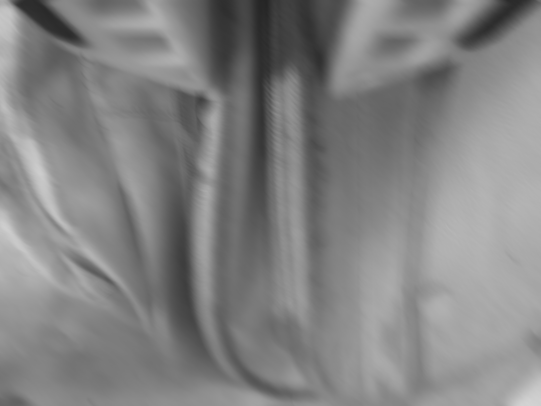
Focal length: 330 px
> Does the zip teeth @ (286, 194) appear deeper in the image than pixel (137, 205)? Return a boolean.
False
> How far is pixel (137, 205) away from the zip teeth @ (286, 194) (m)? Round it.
0.06 m
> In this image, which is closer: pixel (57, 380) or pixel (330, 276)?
Pixel (330, 276)
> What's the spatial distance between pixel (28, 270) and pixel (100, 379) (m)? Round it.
0.09 m
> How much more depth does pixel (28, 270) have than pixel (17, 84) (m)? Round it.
0.09 m
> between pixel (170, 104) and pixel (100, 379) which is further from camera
Pixel (100, 379)
